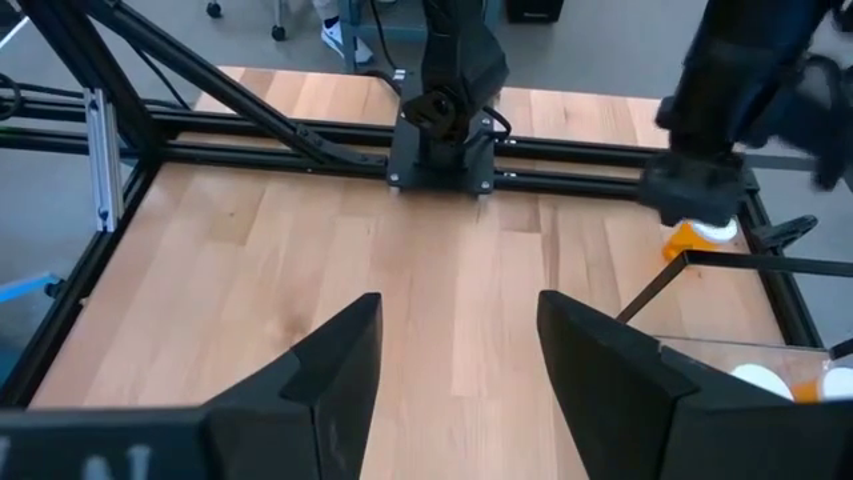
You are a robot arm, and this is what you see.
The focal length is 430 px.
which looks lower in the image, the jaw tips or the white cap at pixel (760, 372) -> The white cap at pixel (760, 372) is lower in the image.
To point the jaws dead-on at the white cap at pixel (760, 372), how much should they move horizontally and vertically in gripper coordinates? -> Go 8.9in right and 5.5in down.
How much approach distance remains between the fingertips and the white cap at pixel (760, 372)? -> 5.9in from the fingertips.
